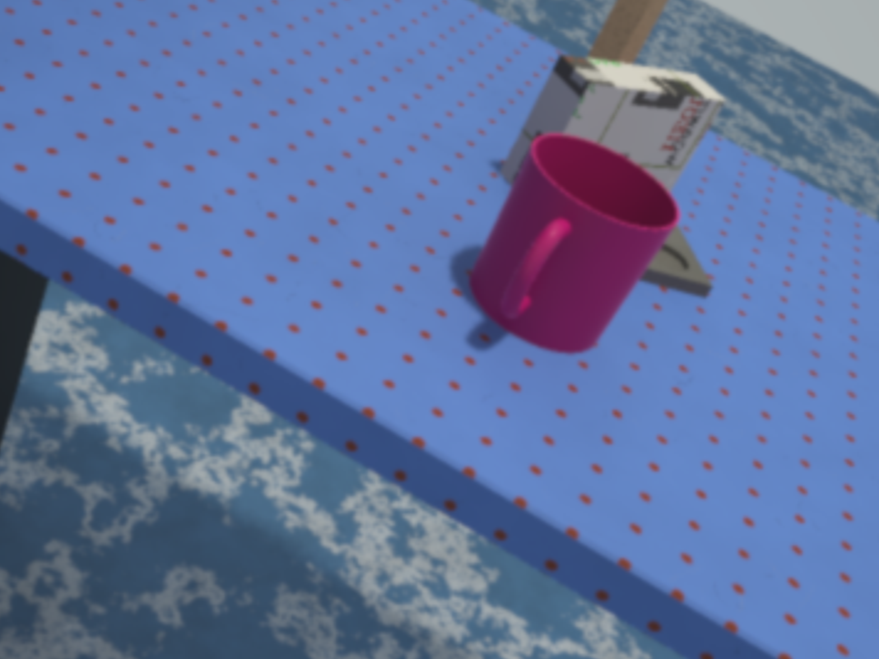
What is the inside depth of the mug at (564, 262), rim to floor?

about 0.081 m

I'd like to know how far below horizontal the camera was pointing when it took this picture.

about 32°

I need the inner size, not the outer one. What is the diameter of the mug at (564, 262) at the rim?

about 0.084 m

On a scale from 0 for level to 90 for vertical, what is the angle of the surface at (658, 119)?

about 90°

